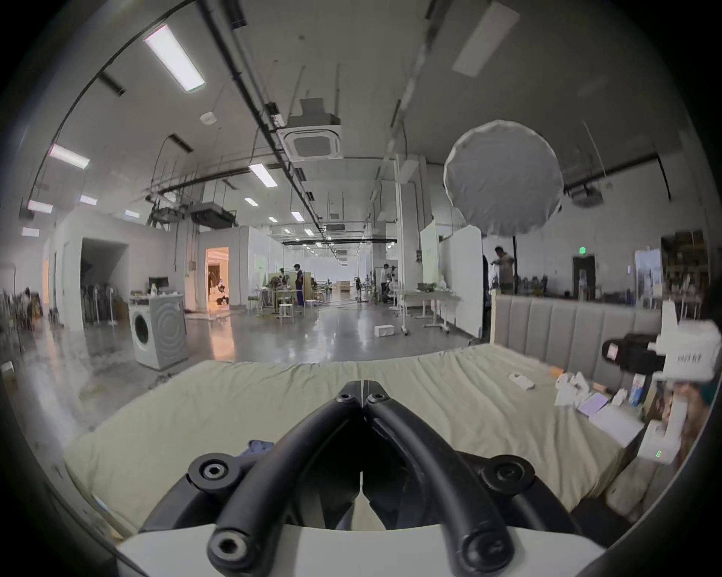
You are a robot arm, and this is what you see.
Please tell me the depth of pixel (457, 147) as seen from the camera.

roughly 1.07 m

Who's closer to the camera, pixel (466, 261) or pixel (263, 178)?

pixel (466, 261)

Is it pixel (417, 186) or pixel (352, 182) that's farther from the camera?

pixel (352, 182)

